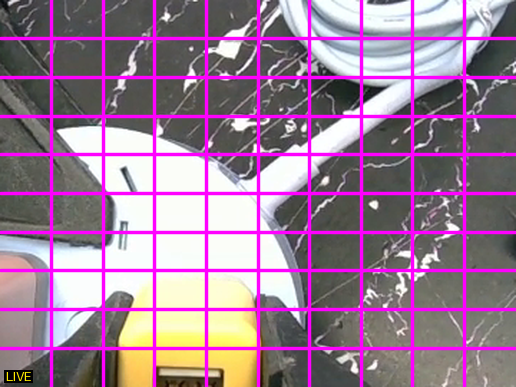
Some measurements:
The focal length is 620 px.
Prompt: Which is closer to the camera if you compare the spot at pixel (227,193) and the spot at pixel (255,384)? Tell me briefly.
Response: The spot at pixel (255,384), it seems.

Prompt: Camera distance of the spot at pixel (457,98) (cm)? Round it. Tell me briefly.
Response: Roughly 31 cm.

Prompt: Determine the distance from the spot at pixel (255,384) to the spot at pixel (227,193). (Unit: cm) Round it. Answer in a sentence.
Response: My estimate is 6 cm.

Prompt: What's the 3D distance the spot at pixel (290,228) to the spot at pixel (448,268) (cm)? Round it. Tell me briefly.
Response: 8 cm or so.

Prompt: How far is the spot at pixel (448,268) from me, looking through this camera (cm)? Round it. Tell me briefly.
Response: Estimated at 28 cm.

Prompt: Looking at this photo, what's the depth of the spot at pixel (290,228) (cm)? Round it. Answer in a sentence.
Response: The spot at pixel (290,228) sits about 31 cm away.

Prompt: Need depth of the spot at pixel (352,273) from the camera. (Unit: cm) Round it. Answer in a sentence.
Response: That's 29 cm.

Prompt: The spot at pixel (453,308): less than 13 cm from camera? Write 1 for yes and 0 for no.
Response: 0

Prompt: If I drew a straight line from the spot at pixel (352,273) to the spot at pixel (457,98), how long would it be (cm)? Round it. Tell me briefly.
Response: Just about 10 cm.

